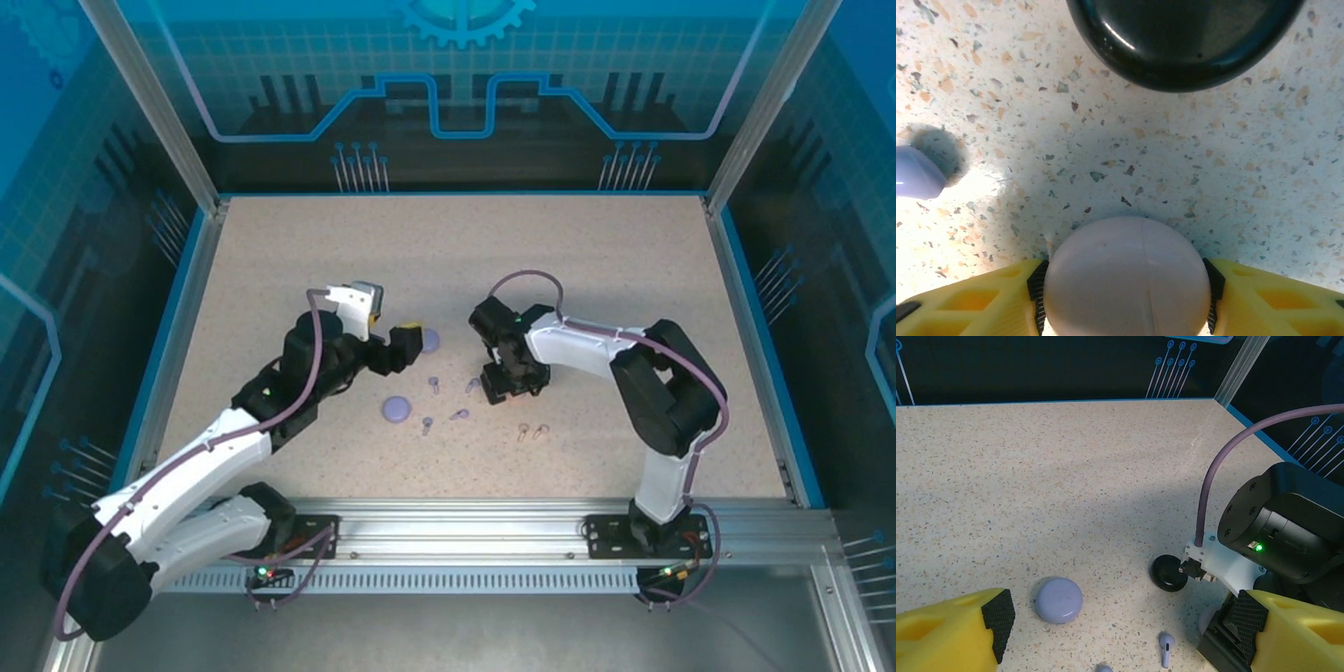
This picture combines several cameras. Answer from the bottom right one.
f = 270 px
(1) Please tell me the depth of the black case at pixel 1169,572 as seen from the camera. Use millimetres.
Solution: Approximately 346 millimetres.
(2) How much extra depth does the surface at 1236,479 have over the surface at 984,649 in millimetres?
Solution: Approximately 482 millimetres.
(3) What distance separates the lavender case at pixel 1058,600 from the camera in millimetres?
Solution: Approximately 287 millimetres.
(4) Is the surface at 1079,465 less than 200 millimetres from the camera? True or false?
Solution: False.
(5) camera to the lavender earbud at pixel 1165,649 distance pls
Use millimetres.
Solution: Approximately 290 millimetres.
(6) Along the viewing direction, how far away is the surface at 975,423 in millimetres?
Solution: Approximately 462 millimetres.
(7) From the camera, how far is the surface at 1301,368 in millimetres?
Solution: Approximately 655 millimetres.
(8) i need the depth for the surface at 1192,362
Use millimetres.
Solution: Approximately 699 millimetres.
